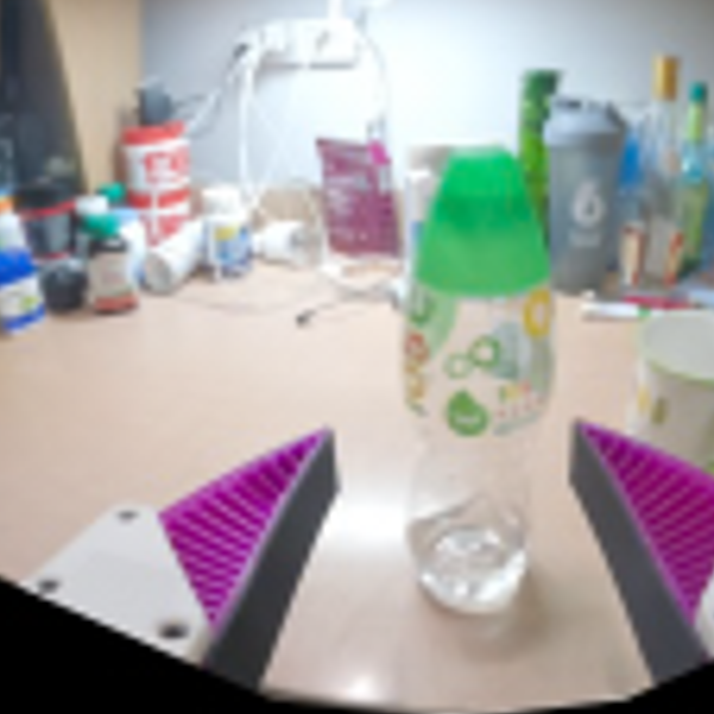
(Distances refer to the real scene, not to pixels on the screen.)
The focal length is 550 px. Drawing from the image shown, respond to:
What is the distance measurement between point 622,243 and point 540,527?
0.380 m

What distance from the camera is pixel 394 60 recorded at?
0.756m

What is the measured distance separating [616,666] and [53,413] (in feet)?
1.484

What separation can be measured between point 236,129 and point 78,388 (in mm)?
541

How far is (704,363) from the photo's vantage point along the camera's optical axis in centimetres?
34.2

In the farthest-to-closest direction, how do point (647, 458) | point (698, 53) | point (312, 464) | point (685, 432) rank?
point (698, 53)
point (685, 432)
point (312, 464)
point (647, 458)

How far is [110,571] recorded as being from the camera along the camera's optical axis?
9.0 centimetres

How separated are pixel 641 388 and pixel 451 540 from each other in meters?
0.167

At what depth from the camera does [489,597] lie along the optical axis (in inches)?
10.52

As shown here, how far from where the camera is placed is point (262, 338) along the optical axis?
1.819 feet

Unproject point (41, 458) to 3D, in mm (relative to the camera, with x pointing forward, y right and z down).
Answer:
(384, -254, 97)

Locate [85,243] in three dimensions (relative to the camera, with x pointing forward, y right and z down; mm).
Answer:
(576, -318, -110)

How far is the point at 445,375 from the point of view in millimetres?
206

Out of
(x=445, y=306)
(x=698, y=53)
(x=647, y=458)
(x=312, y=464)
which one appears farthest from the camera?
(x=698, y=53)

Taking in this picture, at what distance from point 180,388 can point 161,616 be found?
0.416 meters

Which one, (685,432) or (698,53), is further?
(698,53)

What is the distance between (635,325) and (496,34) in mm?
494

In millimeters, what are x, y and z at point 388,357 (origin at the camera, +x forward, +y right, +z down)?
(510, 28, 0)

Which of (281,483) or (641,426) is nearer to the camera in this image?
(281,483)

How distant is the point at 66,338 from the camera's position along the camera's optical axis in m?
0.554

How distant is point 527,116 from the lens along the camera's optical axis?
1.899ft

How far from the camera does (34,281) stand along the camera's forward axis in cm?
55.4

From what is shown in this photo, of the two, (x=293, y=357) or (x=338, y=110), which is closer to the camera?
(x=293, y=357)
